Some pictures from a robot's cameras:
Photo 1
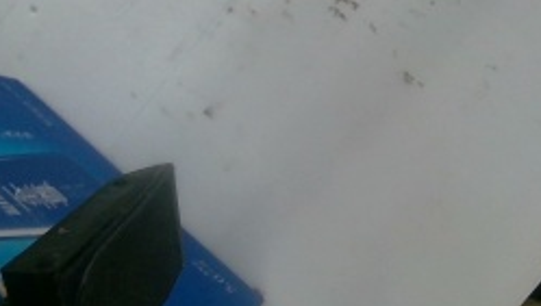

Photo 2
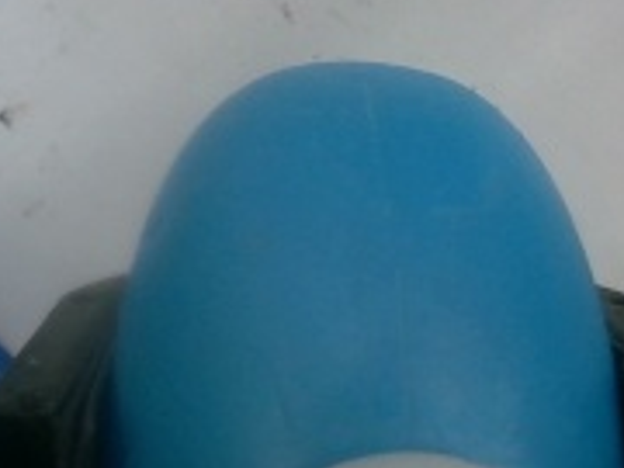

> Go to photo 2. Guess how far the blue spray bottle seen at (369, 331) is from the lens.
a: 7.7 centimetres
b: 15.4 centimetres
a
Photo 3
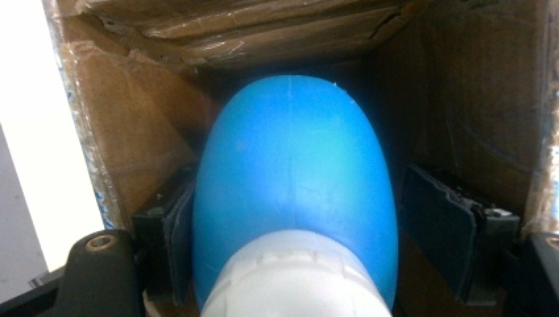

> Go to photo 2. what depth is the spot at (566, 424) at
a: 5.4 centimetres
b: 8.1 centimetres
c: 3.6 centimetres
b
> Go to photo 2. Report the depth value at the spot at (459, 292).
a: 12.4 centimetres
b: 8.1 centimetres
b
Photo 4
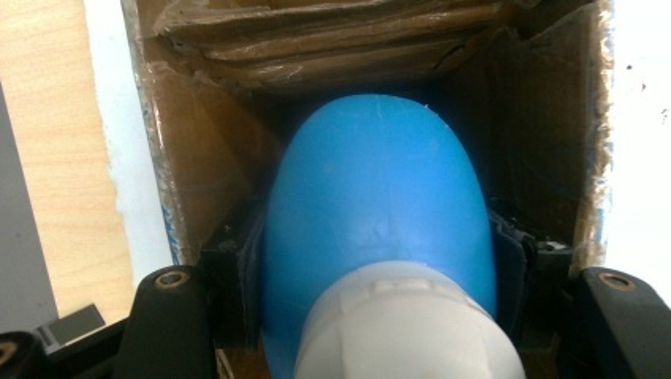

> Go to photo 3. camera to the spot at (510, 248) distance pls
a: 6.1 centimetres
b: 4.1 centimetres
a
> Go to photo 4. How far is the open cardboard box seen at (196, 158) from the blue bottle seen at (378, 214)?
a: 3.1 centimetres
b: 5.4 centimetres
b
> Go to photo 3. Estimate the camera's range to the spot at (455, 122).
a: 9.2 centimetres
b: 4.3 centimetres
a
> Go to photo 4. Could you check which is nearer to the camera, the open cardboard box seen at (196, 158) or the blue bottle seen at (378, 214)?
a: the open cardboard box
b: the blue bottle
b
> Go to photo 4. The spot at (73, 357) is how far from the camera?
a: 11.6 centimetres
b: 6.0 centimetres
b
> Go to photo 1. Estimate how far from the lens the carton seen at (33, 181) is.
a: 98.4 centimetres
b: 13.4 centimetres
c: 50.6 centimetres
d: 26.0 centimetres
d
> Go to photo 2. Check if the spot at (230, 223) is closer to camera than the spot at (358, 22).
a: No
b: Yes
b
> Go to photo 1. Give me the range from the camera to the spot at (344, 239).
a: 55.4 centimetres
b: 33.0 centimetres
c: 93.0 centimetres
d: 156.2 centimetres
b
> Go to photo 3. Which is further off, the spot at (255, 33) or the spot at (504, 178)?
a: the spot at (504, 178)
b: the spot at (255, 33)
b
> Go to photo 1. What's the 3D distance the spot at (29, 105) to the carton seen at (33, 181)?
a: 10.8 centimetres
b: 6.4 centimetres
a
